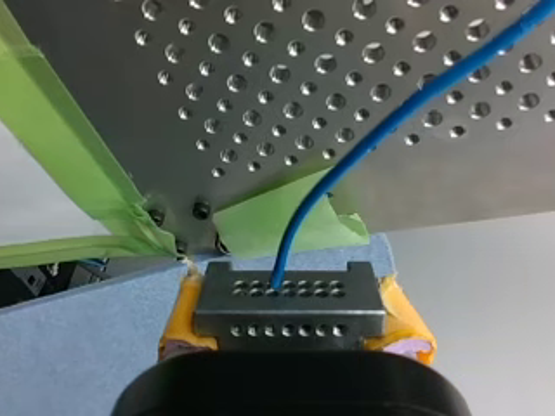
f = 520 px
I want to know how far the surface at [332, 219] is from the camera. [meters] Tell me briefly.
Measured from the camera, the surface at [332, 219] is 0.270 m away.
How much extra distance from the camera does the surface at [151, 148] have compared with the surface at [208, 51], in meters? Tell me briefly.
The extra depth of the surface at [151, 148] over the surface at [208, 51] is 0.046 m.
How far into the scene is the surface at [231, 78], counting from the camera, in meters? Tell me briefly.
The distance from the camera to the surface at [231, 78] is 0.233 m.
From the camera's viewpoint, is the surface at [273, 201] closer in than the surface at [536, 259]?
Yes.
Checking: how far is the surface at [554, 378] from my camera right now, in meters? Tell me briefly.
The camera sees the surface at [554, 378] at a depth of 0.638 m.
